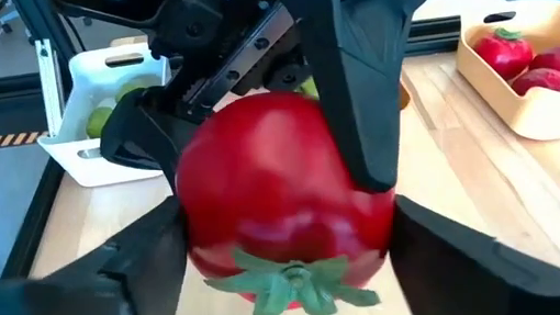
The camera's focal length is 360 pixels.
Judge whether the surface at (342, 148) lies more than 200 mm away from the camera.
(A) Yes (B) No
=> B
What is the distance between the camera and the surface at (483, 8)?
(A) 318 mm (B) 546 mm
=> B
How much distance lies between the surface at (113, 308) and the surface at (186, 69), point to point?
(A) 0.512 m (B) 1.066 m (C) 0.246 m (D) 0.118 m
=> D
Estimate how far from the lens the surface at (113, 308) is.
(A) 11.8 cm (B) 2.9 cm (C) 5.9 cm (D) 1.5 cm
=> C
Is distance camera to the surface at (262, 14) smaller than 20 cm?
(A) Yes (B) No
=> A
